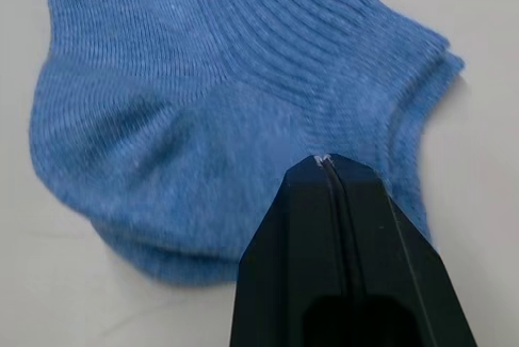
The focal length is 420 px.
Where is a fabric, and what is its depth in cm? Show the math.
Pixel: (212, 60)
Edge pixels: (39, 81), (450, 54)
Size in pixels = sqrt((450 - 39)**2 + (81 - 54)**2) = 412 px
Real size ~ 10.7 cm
Distance from the camera = focal length * real size / size in pixels = 420 * 10.7 / 412 = 10.9 cm
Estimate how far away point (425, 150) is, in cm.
10.1
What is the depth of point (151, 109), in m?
0.102
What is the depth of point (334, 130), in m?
0.102
